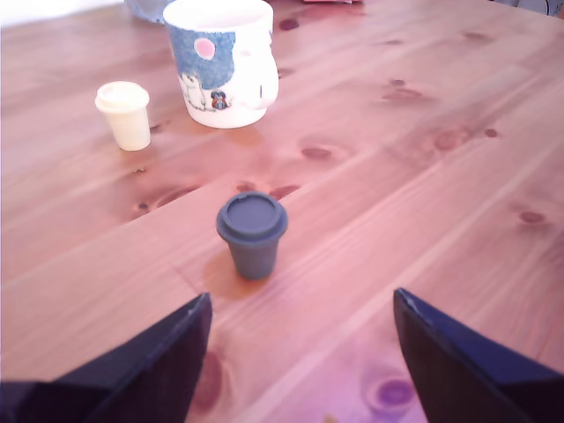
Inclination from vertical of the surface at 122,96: 84 deg
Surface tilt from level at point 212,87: 86 deg
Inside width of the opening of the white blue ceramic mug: 0.07 metres
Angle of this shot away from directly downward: 47 deg
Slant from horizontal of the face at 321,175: 0 deg
